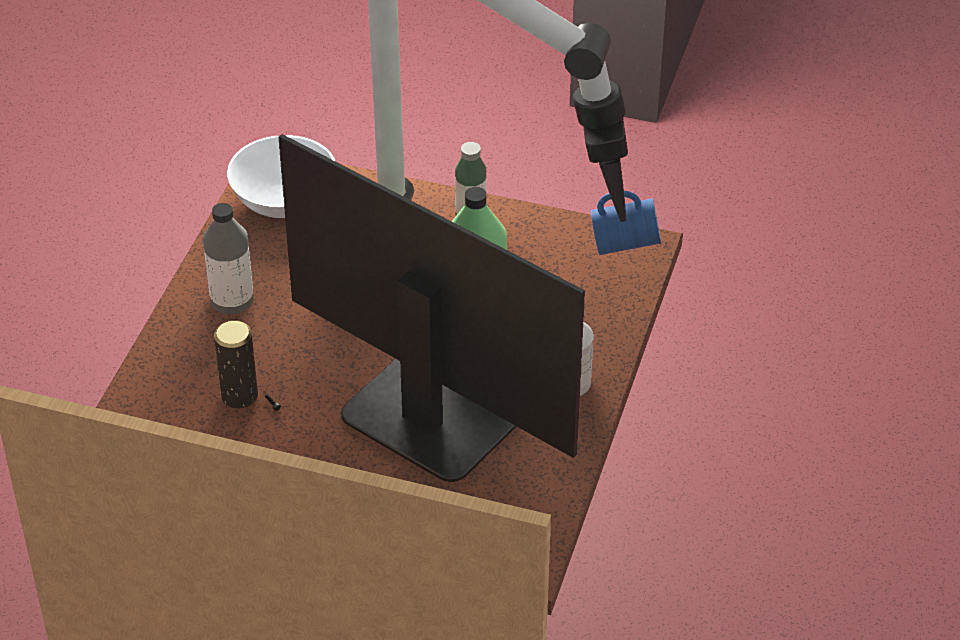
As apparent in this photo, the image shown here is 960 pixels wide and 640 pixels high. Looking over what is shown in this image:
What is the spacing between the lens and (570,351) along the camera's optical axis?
9.198 ft

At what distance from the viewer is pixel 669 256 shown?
3.355 meters

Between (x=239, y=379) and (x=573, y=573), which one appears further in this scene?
(x=573, y=573)

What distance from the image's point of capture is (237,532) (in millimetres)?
2842

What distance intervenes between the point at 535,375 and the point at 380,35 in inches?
21.38

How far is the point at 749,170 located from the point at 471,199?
1619mm

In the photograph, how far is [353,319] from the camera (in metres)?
3.082

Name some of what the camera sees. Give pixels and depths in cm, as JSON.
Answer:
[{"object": "monitor", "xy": [434, 317], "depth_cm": 292.3}, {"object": "bottle", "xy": [228, 262], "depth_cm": 318.8}]

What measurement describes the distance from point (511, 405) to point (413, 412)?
18.0 cm

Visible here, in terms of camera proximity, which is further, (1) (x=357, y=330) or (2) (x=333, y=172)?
(1) (x=357, y=330)

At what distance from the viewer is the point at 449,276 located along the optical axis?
2875mm

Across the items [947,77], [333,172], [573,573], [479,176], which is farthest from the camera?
[947,77]

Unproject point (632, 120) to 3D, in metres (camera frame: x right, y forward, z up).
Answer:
(0.325, 4.604, 0.425)

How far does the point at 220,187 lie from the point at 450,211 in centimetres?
113.6

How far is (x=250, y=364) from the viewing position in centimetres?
307.2

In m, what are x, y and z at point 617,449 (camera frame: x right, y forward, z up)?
(0.251, 3.937, -0.236)

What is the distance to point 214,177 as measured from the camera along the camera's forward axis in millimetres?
4471

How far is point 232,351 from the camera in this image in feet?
9.960
